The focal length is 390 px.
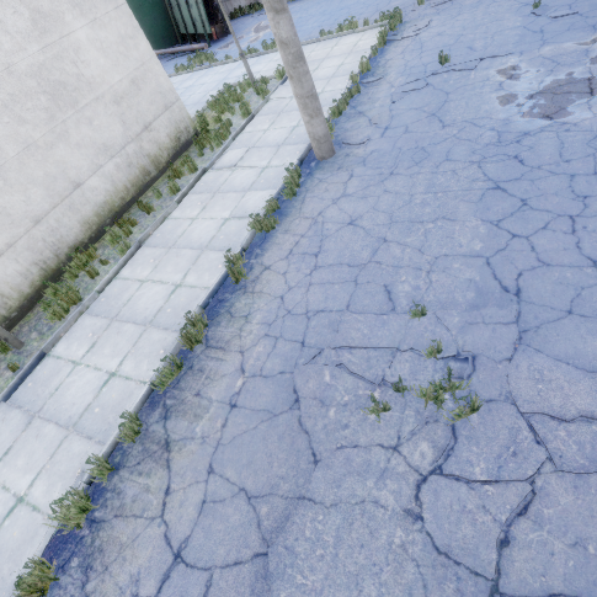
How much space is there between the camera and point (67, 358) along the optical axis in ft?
25.2

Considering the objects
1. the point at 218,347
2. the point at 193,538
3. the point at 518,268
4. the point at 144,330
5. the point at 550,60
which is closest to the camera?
the point at 193,538

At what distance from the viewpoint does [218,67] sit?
1808 cm

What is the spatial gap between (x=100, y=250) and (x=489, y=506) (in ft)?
32.0

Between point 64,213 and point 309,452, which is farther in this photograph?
point 64,213

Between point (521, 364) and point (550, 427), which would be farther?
point (521, 364)

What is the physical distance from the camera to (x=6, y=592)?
5157mm

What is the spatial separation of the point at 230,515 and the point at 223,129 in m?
10.6

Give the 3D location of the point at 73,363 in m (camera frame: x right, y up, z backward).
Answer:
(-4.12, -1.17, -7.53)

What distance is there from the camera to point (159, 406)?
6.15 meters

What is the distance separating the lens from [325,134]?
28.7ft

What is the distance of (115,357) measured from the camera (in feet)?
23.7

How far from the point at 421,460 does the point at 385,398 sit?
0.82 m

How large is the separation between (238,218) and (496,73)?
7227 mm

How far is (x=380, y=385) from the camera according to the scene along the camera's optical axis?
5.08 meters

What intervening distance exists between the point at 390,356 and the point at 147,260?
618cm

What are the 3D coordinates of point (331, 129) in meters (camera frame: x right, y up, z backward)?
(0.88, 4.40, -9.91)

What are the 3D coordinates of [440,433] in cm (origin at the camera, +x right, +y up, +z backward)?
(157, -148, -440)

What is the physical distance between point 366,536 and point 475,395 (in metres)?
1.80

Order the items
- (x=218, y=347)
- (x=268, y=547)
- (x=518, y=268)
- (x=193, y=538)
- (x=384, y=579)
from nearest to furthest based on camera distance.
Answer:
(x=384, y=579), (x=268, y=547), (x=193, y=538), (x=518, y=268), (x=218, y=347)

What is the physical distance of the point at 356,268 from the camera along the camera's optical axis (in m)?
6.54

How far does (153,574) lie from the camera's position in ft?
15.3

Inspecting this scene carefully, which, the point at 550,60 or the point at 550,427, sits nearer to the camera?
the point at 550,427
